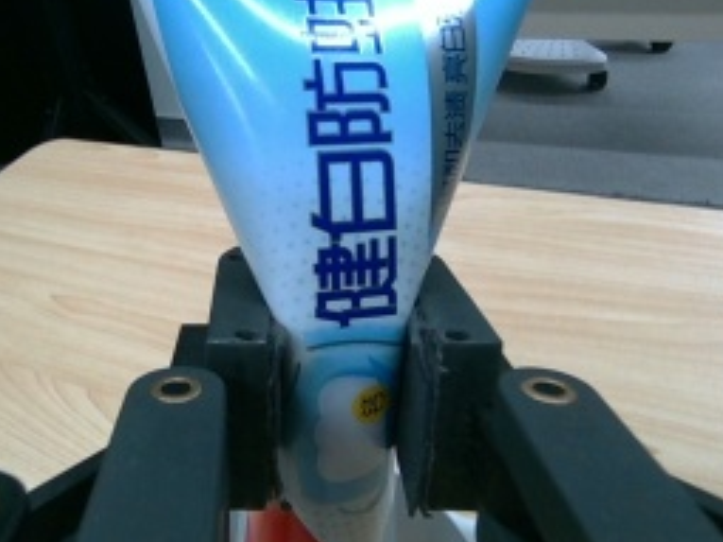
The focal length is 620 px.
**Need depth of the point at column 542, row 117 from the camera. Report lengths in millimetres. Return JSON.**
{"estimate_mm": 1793}

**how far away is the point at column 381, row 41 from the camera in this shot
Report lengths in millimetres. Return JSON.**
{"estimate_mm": 72}

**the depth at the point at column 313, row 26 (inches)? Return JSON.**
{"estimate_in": 2.8}

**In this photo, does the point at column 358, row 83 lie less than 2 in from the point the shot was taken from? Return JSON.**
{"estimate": false}

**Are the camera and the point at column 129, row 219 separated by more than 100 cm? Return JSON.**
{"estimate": false}

